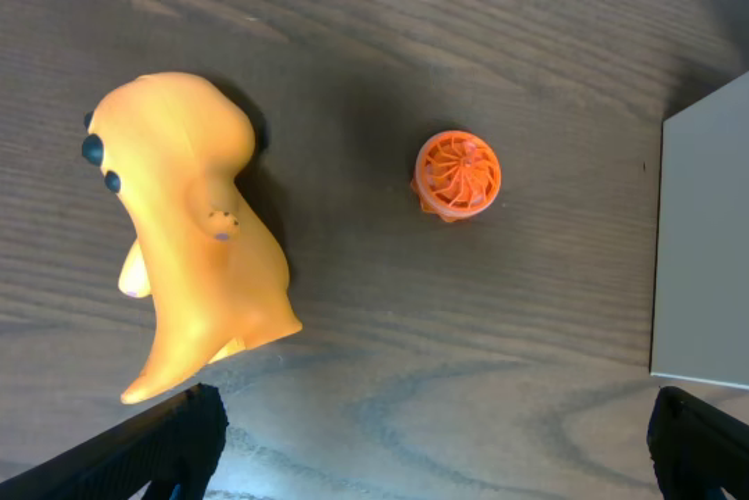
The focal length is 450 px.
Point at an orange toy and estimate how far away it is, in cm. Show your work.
Pixel: (169, 140)
Opposite edges: (143, 76), (211, 361)
Span in pixels = √((211 − 143)² + (361 − 76)²) = 293 px
Actual span ≈ 13.0 cm
Depth = focal length × actual span / span in pixels = 450 × 13.0 / 293 = 20.0 cm
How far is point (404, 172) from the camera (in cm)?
28.1
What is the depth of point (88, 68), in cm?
24.5
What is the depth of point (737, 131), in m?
0.263
